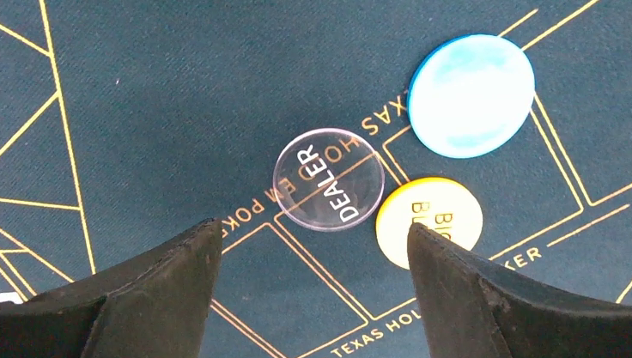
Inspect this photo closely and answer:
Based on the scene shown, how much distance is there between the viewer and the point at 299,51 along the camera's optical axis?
5.78 inches

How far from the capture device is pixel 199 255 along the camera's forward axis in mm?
124

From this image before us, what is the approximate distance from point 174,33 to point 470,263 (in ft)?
0.436

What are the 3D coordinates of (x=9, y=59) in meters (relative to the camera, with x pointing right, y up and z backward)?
(-0.124, 0.048, -0.149)

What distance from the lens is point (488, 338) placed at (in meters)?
0.079

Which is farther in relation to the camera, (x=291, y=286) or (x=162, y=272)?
(x=291, y=286)

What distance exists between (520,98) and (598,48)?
3.5 centimetres

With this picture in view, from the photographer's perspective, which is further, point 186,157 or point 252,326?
point 252,326

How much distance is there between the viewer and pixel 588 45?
0.473 ft

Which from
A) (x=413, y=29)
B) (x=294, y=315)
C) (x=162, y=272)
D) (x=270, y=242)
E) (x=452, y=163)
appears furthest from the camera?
(x=294, y=315)

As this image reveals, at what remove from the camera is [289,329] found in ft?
0.711

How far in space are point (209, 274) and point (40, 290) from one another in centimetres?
13.8

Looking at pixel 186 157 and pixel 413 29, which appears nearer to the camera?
pixel 413 29

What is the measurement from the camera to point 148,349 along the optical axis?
0.287 ft

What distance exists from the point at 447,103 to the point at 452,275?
0.252 ft

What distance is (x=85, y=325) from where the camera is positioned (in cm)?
6.3

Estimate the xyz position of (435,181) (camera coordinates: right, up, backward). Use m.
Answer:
(0.055, -0.001, -0.169)

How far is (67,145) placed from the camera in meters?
0.166

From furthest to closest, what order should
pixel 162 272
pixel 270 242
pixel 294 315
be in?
pixel 294 315, pixel 270 242, pixel 162 272

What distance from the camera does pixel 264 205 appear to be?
0.179 meters

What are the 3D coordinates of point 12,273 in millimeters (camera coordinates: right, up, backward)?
(-165, -52, -200)

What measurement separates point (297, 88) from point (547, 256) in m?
0.154

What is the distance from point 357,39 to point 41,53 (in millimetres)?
126
